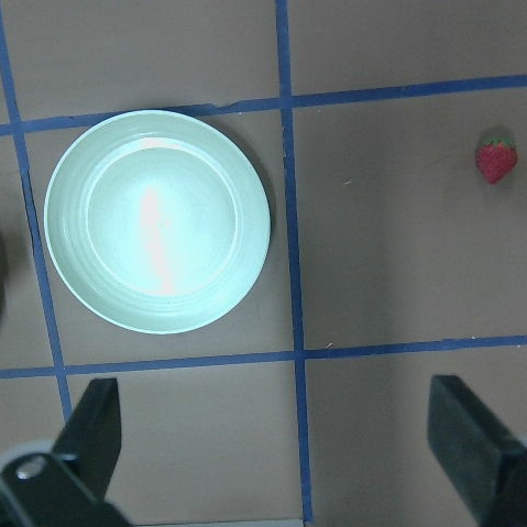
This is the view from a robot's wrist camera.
in this photo, which way does the plate at pixel column 157, row 209 have to slide to end up at the strawberry at pixel column 495, row 156: right or left?
Answer: right
Advancing 40 centimetres: do the gripper fingertips pass the strawberry at pixel column 495, row 156? Return a boolean.
Answer: true
Is a 20 centimetres forward movement of the gripper going to overshoot the plate at pixel column 157, row 209 with the fingertips? Return a boolean.
Answer: false
Which vertical image direction should the gripper follow to line up with the plate at pixel column 157, row 209?
Answer: up
